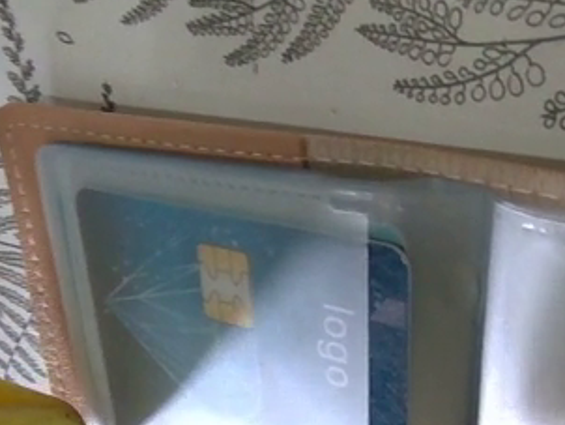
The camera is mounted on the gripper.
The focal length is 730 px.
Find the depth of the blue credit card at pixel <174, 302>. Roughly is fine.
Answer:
The blue credit card at pixel <174, 302> sits about 11 centimetres away.
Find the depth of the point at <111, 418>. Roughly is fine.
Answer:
The point at <111, 418> sits about 12 centimetres away.
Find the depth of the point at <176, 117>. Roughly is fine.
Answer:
The point at <176, 117> sits about 11 centimetres away.
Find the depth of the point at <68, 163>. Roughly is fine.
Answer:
The point at <68, 163> sits about 11 centimetres away.
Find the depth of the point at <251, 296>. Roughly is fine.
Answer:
The point at <251, 296> sits about 10 centimetres away.
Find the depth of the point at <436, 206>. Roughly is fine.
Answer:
The point at <436, 206> sits about 8 centimetres away.
